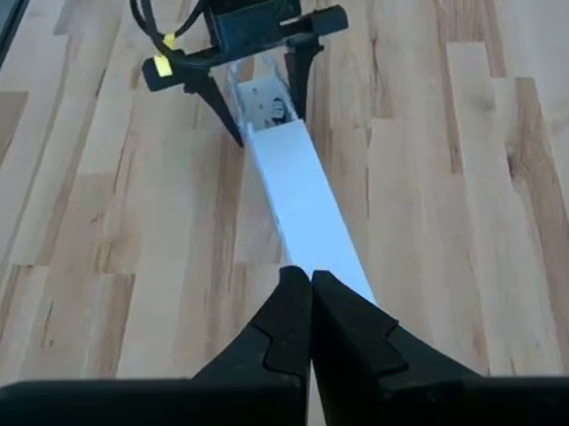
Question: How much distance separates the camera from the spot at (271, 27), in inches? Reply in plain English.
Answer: Looking through the camera, the spot at (271, 27) is about 12.9 inches away.

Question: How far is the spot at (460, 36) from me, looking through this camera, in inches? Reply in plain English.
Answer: The spot at (460, 36) lies at roughly 19.9 inches from the camera.

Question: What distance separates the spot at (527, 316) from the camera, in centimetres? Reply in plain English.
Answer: Along the camera's viewing axis, the spot at (527, 316) is 36.7 centimetres out.

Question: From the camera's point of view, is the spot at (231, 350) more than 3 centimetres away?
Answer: yes

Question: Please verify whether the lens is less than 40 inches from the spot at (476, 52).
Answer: yes

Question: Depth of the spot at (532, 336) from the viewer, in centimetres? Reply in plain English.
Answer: The depth of the spot at (532, 336) is 36.0 centimetres.

